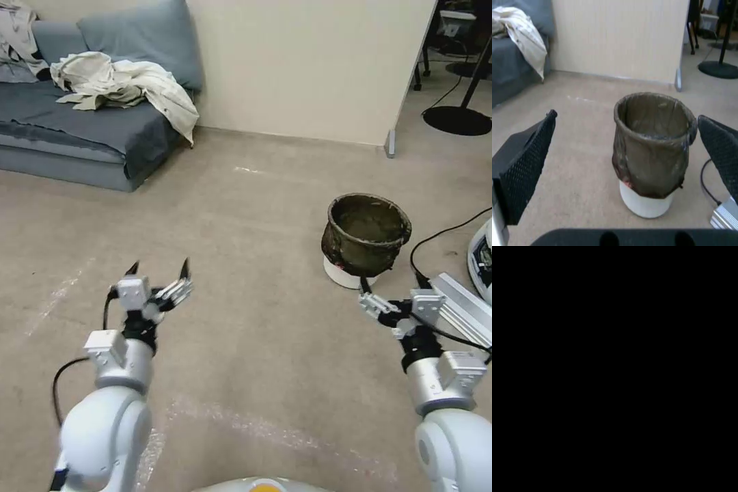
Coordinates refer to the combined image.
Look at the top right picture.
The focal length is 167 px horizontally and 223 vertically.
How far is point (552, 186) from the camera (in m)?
0.642
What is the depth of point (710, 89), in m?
1.431
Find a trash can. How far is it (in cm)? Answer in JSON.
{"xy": [651, 154], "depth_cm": 45.5}
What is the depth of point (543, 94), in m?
1.270
